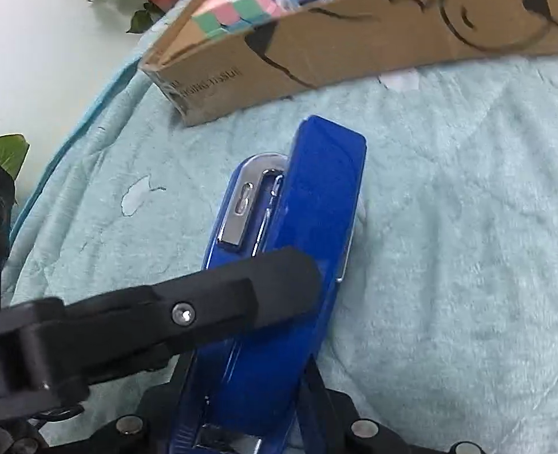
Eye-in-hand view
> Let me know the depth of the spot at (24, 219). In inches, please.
15.4
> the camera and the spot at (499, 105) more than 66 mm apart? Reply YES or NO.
YES.
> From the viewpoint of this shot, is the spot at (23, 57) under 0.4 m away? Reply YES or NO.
NO.
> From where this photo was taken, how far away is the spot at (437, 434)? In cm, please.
9.6
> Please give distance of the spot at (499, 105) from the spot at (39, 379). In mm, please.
216
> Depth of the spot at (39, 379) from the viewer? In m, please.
0.044
